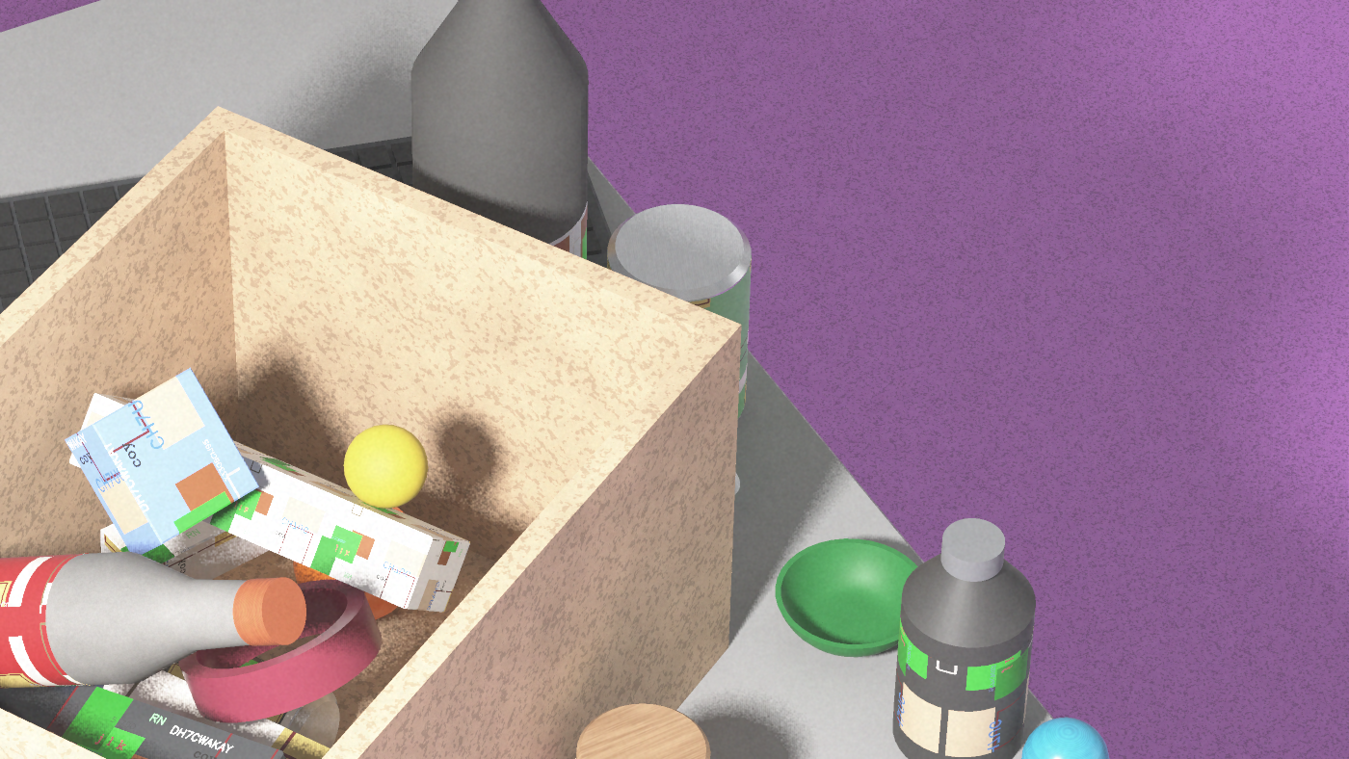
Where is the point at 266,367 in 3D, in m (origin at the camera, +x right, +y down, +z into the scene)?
(-0.208, -0.006, 2.669)

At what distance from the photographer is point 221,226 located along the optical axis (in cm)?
260.9

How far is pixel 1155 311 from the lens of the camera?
375.6 cm

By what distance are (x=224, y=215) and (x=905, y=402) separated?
1.15 metres

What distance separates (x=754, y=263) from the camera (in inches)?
148.99

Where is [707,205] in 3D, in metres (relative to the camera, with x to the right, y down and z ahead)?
(0.024, -0.127, 3.830)

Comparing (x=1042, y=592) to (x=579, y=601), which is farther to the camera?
(x=1042, y=592)

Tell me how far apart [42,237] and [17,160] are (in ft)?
0.29

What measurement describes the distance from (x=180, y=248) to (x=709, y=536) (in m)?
0.30

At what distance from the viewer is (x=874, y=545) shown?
8.690 feet

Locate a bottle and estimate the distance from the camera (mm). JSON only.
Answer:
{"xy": [128, 617], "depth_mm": 2338}

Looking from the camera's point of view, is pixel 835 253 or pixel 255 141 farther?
pixel 835 253

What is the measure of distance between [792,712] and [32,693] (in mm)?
382

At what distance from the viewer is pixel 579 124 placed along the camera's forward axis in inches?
101.74

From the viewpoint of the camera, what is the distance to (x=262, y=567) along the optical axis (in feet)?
8.72

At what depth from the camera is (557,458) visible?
2.59 meters

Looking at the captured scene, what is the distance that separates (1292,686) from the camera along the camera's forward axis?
3.49 meters

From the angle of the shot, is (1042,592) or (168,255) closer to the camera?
(168,255)
